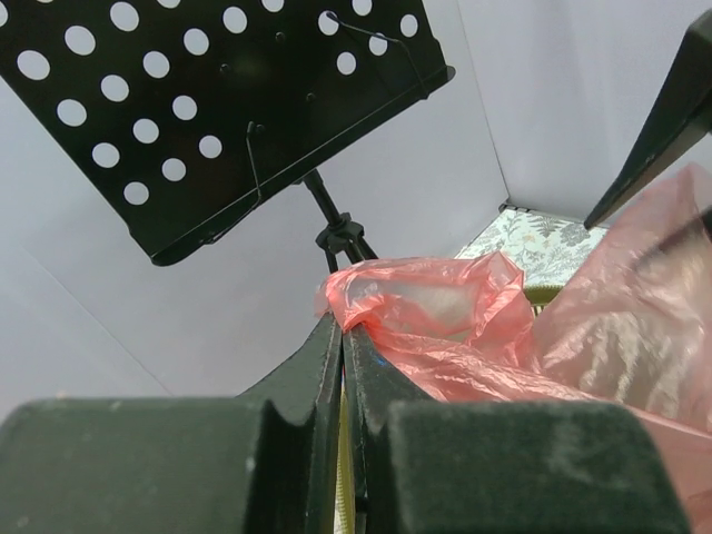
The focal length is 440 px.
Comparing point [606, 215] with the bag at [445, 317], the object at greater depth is point [606, 215].
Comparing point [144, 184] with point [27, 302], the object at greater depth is point [27, 302].
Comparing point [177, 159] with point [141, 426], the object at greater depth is point [177, 159].
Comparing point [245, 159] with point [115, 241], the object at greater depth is point [115, 241].
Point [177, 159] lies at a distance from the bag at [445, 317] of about 36.3 centimetres.
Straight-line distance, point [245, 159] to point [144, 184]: 10.2 centimetres.
